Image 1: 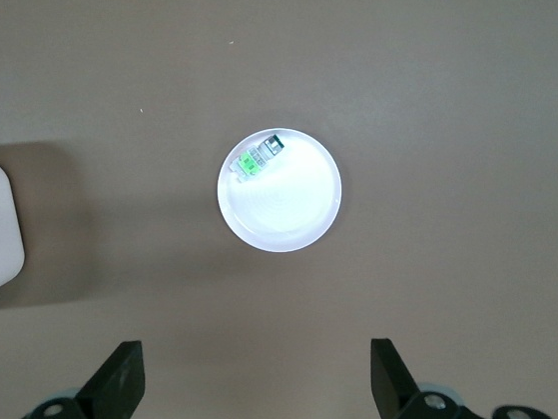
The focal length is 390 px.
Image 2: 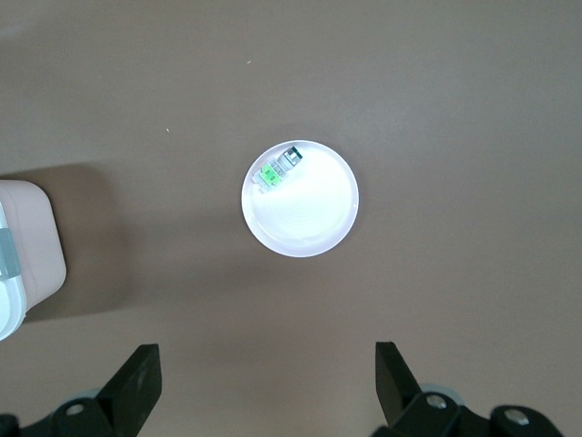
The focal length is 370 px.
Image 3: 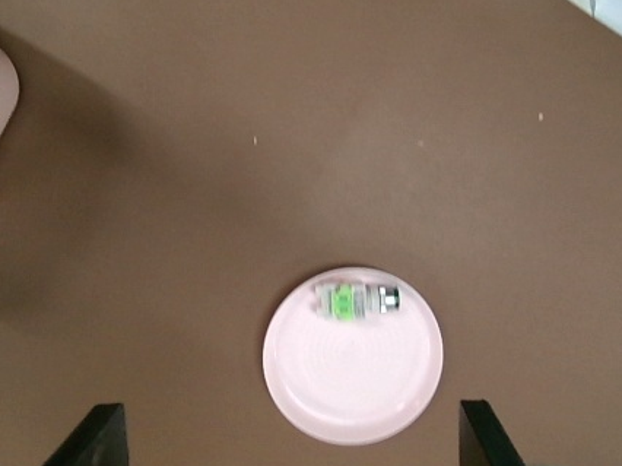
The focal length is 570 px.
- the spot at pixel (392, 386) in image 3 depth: 24 inches
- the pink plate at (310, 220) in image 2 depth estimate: 23 inches
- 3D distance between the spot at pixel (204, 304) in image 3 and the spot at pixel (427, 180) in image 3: 10 inches
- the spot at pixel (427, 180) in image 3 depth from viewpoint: 23 inches
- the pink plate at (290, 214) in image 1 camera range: 23 inches
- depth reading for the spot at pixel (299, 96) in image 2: 22 inches
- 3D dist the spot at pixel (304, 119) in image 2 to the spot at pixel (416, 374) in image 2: 19 inches
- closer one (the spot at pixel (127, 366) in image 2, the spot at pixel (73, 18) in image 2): the spot at pixel (127, 366) in image 2
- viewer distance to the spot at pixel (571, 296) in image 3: 23 inches
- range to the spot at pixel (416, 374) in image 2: 25 inches
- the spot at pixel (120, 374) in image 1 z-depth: 5 inches
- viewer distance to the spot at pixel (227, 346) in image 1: 25 inches
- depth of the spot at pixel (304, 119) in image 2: 23 inches
